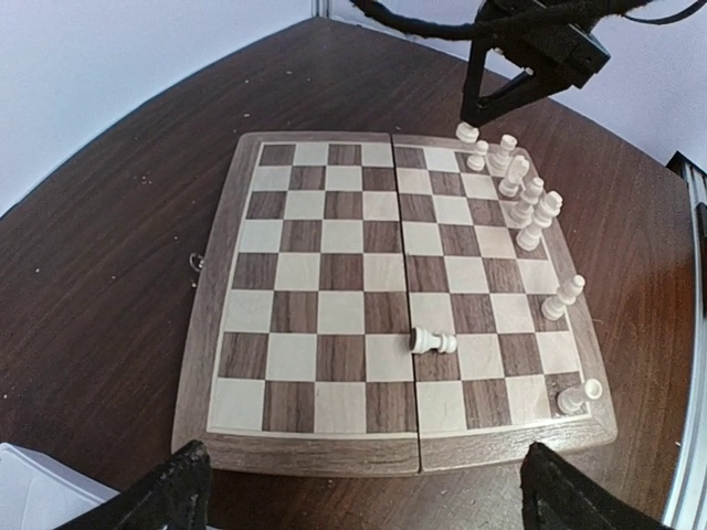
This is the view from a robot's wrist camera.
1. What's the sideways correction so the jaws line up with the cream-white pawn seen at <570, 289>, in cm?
Right by 13.2 centimeters.
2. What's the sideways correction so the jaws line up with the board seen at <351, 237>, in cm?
Left by 1.2 centimeters.
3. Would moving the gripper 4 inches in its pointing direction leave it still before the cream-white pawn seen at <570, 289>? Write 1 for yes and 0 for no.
1
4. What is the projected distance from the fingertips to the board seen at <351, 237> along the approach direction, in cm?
About 19.2 centimeters.
